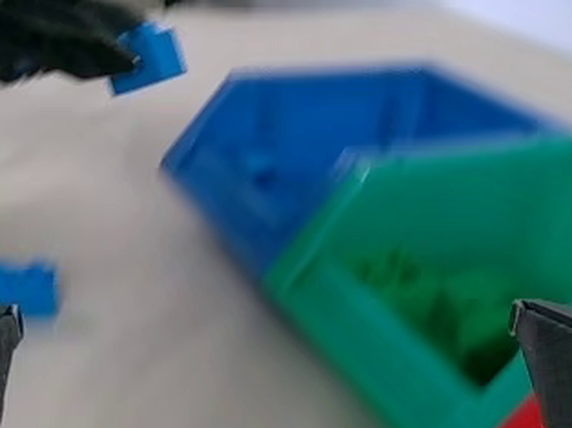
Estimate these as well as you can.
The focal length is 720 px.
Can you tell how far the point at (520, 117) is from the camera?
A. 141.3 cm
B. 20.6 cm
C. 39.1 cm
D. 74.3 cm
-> C. 39.1 cm
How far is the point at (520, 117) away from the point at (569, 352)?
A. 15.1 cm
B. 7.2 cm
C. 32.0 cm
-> C. 32.0 cm
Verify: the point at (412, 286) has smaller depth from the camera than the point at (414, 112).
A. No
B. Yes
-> B. Yes
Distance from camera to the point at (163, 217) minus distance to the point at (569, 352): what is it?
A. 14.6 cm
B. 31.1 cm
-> B. 31.1 cm
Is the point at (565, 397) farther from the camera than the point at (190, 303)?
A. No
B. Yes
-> A. No
